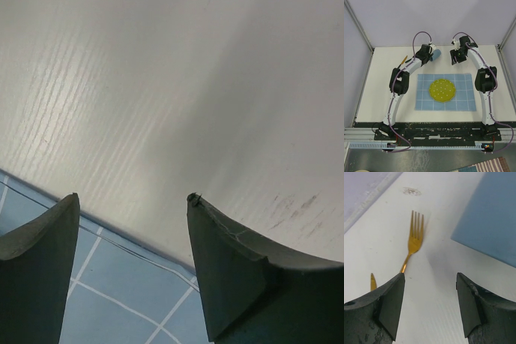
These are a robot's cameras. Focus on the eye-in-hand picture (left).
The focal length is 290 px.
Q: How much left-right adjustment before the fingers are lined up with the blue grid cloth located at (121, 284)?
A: Left by 1.0 centimeters.
